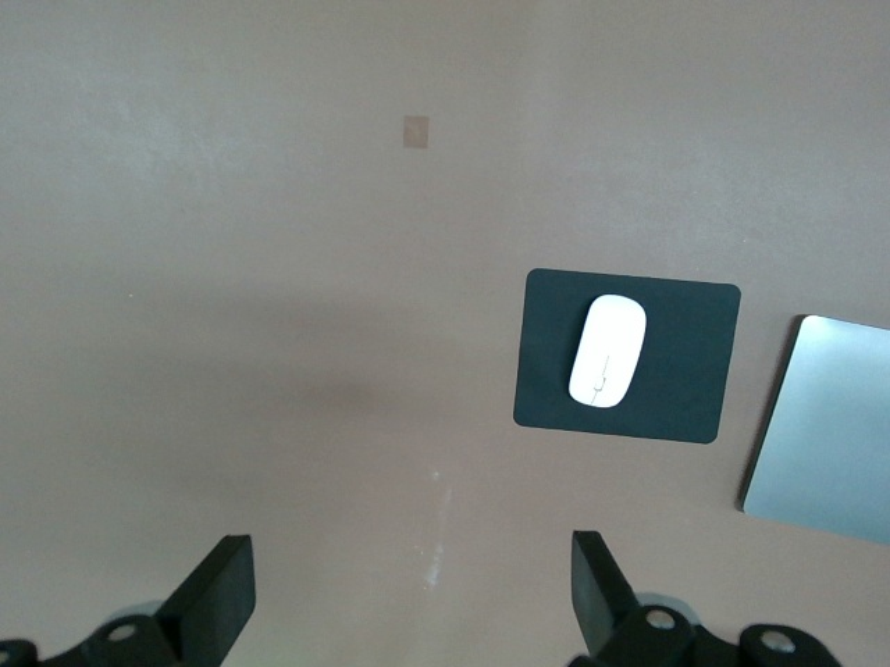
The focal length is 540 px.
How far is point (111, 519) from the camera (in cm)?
61.7
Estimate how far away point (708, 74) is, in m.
0.488
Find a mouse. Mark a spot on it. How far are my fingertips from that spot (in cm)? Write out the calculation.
Where the fingertips would meet: pixel (415, 543), depth ≈ 16.4 cm
Mouse: pixel (613, 334), depth ≈ 51.3 cm
Forward = object depth − fingertip depth = 51.3 − 16.4 = 34.9 cm
Right of the fingertips ≈ 16.7 cm
Down from the fingertips ≈ -6.7 cm
Distance = √(forward² + right² + down²) = √(34.9² + 16.7² + (-6.7)²) = 39.3 cm
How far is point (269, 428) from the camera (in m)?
0.582
